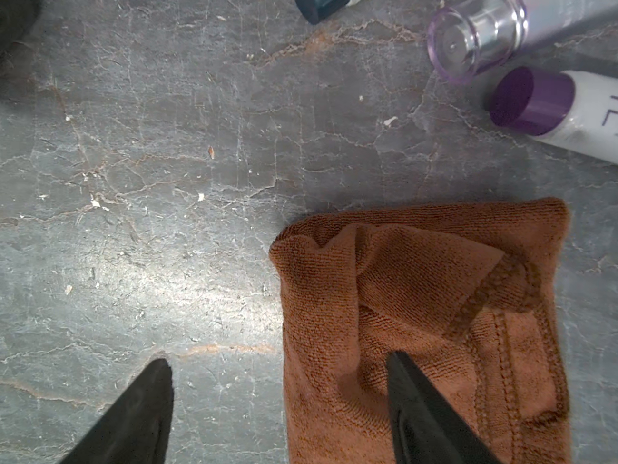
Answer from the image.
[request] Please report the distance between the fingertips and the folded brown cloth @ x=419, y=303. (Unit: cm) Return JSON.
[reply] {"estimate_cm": 7.8}
